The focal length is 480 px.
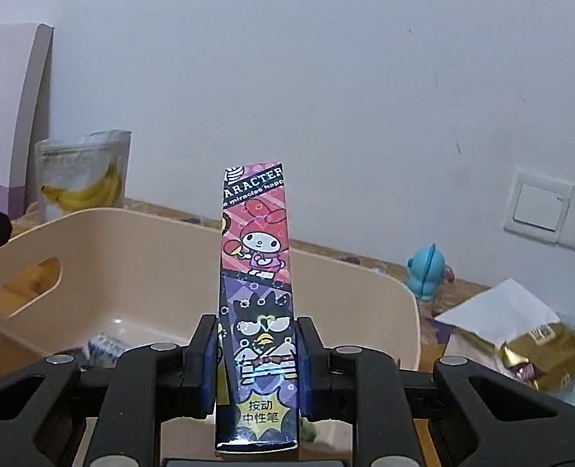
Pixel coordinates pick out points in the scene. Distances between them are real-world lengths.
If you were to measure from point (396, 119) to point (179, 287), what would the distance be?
1.255ft

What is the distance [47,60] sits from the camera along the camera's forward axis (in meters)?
0.755

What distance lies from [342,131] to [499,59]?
0.246 meters

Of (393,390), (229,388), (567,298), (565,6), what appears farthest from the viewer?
(567,298)

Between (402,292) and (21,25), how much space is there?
30.84 inches

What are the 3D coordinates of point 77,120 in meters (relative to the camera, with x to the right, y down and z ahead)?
(-0.373, -0.201, 0.776)

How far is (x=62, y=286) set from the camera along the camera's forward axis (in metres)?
0.395

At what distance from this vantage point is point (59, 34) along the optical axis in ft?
2.401

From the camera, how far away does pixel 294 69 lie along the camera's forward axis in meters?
0.648

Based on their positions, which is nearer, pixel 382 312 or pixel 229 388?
pixel 229 388

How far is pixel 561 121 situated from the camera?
56.3 centimetres

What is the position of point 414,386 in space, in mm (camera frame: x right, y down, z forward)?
(26, 31, 91)

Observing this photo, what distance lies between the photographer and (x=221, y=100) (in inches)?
27.27

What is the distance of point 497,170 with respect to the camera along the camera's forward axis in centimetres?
61.2

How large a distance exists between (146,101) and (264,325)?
682mm

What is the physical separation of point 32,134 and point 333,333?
72.1cm

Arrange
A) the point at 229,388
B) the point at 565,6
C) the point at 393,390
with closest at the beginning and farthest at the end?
the point at 393,390 → the point at 229,388 → the point at 565,6

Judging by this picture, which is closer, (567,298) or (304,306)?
(304,306)

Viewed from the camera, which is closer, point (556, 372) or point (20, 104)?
point (556, 372)

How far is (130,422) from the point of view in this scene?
0.068 m

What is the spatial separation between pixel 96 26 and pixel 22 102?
0.615 ft

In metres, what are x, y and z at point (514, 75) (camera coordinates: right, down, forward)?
(0.308, -0.209, 0.564)

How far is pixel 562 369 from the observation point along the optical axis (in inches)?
14.92
